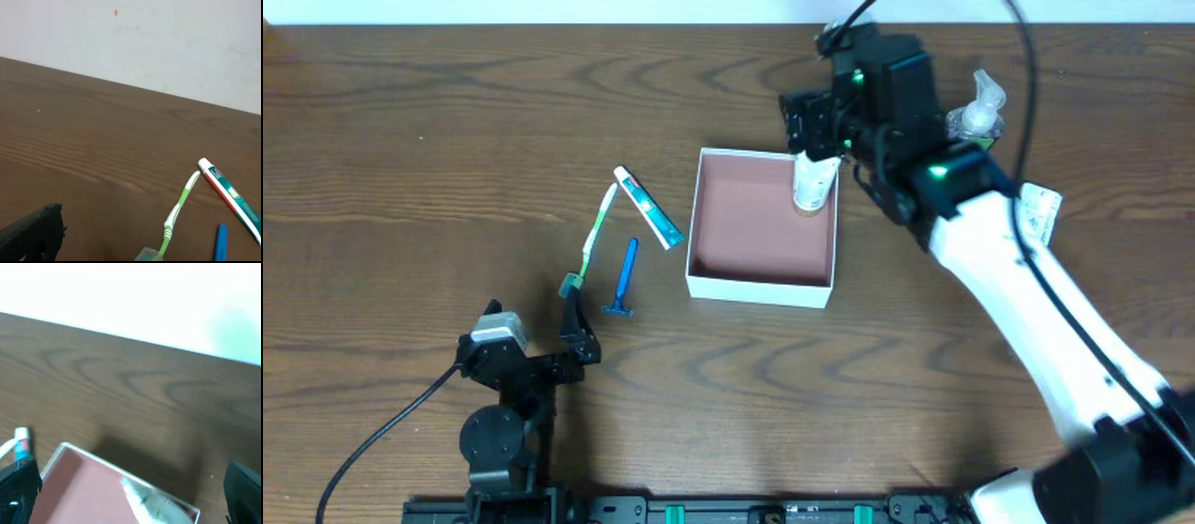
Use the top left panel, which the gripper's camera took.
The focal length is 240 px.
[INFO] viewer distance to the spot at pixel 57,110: 0.484 metres
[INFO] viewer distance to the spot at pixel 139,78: 0.619 metres
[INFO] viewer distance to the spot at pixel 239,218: 0.287 metres
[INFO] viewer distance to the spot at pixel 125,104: 0.536 metres
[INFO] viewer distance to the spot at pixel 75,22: 0.595 metres
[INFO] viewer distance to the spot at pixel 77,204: 0.299 metres
